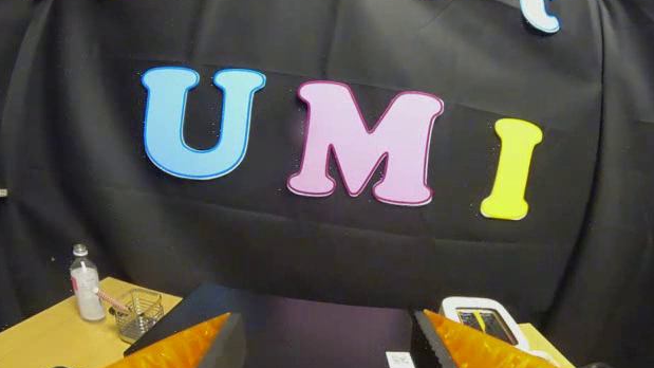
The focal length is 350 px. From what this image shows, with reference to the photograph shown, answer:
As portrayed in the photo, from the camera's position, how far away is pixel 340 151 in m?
0.820

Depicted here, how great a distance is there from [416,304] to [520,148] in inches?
21.87

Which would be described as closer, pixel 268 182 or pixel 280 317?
pixel 280 317

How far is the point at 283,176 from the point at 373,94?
0.314 metres

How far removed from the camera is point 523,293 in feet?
2.856

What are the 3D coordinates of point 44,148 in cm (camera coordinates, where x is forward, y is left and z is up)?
(74.6, 81.1, 11.0)

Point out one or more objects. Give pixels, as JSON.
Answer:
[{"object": "small clear bottle", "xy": [86, 287]}, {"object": "wire mesh cup", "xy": [139, 313]}]

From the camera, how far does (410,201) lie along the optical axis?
0.835 m

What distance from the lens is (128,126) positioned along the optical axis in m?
0.784

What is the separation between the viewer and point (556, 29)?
2.683 feet

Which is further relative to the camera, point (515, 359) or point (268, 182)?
point (268, 182)

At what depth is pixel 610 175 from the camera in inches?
32.07

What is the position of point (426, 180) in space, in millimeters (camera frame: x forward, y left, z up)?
(831, -245, 10)

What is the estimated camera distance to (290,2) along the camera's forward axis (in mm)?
780

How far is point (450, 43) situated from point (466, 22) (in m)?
0.106

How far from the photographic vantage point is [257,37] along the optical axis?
78.5 cm

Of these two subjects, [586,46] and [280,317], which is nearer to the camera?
[280,317]

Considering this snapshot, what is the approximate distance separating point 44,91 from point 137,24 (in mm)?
366
